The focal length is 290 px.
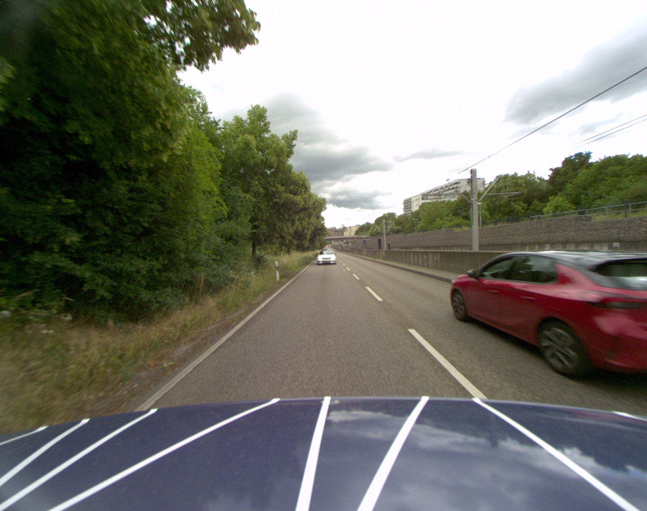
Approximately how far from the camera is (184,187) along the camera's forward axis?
6.06m

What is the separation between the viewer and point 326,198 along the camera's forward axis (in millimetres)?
16839

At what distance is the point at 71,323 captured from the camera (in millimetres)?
5579

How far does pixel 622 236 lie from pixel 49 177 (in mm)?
22321

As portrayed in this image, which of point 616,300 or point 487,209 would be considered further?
point 487,209

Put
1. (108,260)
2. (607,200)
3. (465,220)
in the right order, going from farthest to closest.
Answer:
(465,220) → (607,200) → (108,260)

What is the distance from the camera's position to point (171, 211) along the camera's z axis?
639cm

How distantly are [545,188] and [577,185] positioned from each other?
4.66 metres

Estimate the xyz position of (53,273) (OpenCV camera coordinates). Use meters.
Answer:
(-4.07, 0.27, 4.44)

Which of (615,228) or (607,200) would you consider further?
(607,200)

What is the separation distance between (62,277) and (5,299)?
0.75 metres

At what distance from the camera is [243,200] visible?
14.9m

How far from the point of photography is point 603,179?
40.9 meters

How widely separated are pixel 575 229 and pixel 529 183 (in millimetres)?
41235

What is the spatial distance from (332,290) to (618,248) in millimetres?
15055

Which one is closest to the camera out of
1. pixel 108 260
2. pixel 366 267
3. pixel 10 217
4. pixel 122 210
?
pixel 10 217

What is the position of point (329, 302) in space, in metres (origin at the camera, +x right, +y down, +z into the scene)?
(0.18, 1.47, 9.09)

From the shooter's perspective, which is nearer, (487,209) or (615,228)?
(615,228)

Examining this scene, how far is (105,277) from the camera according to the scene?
5348mm

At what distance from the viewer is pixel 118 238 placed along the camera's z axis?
6.56 meters

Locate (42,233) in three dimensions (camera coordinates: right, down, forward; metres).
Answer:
(-4.19, -0.32, 4.38)

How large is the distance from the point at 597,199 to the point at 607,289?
49.8m

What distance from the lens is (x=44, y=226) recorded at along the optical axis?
14.8 feet
